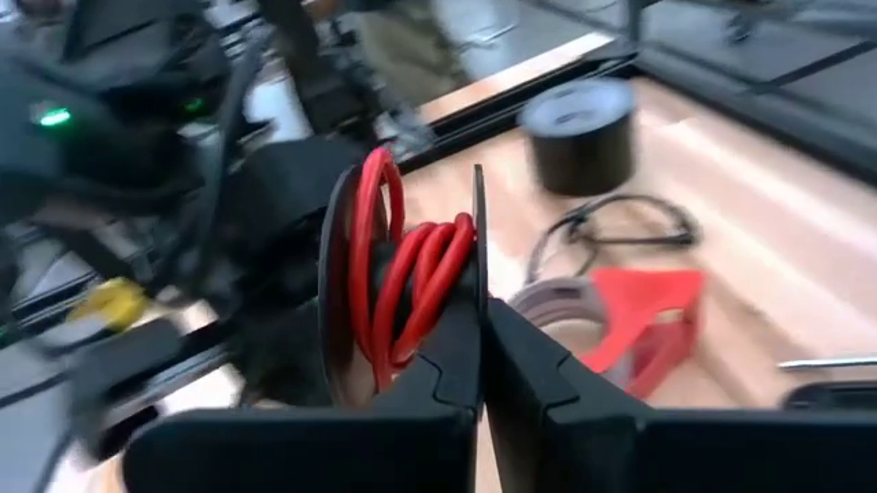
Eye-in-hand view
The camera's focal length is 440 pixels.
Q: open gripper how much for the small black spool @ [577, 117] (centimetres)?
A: 9.2 centimetres
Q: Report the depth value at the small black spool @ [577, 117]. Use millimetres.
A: 414 millimetres
